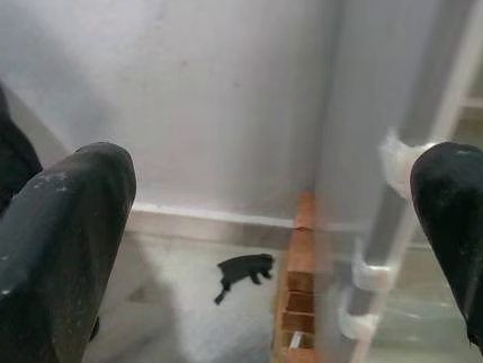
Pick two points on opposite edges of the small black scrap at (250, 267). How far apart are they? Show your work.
Actual size ≈ 12.4 cm
Endpoints: (221, 282), (272, 258)
Size in the image = √((272 − 221)² + (282 − 258)²) = 56 px
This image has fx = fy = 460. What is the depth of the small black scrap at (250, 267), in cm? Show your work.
Distance from the camera = focal length × actual size ÷ size in the image = 460 × 12.4 ÷ 56 = 101.9 cm
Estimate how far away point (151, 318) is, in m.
0.897
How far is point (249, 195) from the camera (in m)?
0.947
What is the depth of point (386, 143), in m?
0.320
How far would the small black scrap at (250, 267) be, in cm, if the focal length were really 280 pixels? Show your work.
Distance from the camera = focal length × actual size ÷ size in the image = 280 × 12.4 ÷ 56 = 62.0 cm
